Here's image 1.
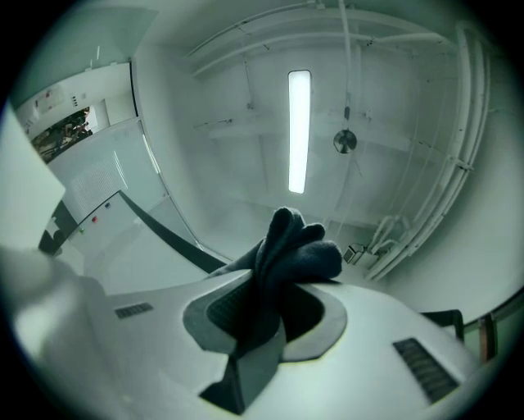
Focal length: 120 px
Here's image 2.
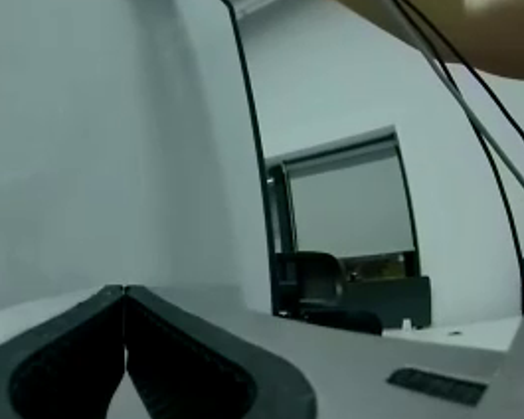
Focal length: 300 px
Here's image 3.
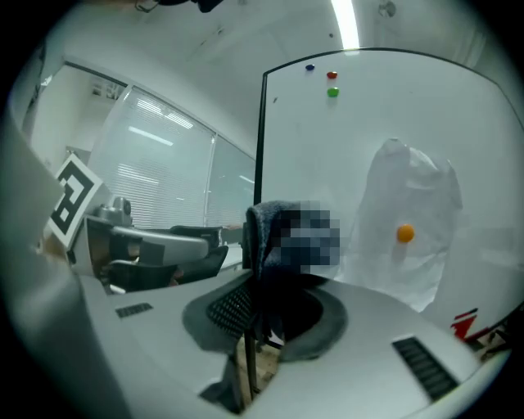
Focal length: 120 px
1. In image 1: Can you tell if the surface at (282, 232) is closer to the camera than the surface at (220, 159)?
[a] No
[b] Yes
b
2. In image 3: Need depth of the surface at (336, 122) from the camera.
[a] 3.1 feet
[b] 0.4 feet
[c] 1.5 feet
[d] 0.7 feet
d
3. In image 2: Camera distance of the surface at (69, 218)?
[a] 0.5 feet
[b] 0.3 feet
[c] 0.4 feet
a
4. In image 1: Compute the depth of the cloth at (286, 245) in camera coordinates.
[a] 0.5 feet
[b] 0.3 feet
b
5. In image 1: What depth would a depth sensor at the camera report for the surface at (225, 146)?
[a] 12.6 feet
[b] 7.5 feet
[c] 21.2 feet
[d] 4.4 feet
b
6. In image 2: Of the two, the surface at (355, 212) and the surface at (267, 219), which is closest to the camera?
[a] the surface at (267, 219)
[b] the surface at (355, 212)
a
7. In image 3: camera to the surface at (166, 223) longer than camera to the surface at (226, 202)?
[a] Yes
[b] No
b
